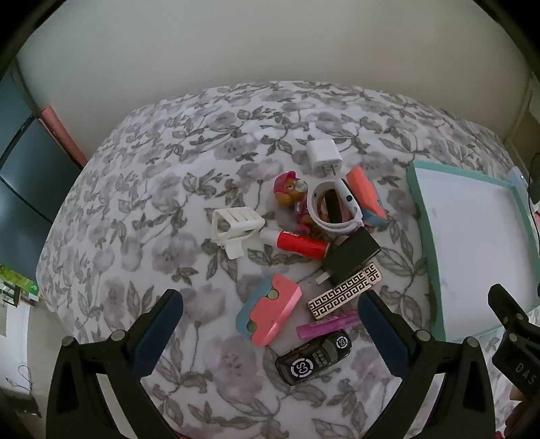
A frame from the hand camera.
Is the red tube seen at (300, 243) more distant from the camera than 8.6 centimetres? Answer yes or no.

Yes

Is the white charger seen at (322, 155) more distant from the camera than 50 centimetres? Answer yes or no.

No

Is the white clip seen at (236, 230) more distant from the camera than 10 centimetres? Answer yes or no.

Yes

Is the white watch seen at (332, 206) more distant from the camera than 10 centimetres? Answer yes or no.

Yes

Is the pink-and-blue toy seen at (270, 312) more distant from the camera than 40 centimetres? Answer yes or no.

No

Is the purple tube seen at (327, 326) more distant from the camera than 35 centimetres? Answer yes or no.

No

